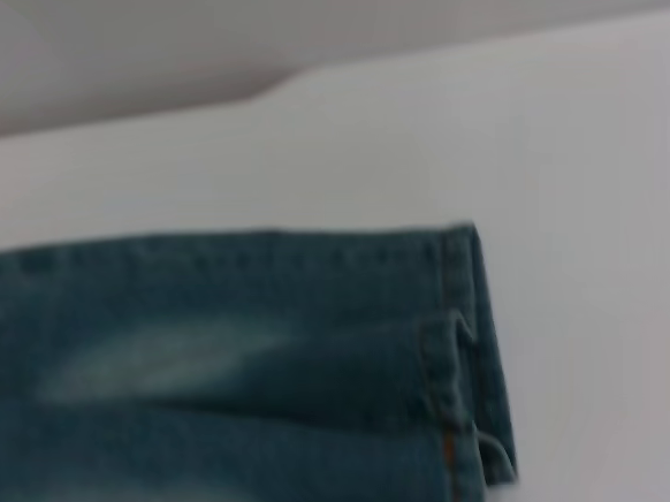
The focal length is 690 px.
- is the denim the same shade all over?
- no, it has a paler faded patch toward the left.
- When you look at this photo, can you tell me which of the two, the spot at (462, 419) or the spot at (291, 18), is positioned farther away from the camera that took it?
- the spot at (291, 18)
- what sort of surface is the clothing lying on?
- it's on a plain, pale, flat surface.
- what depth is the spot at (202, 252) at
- about 462 mm
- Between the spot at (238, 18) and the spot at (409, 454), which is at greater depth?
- the spot at (238, 18)
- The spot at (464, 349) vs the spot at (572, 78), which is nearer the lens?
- the spot at (464, 349)
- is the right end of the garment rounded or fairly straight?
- it's fairly straight, with a slight slant and some folds.
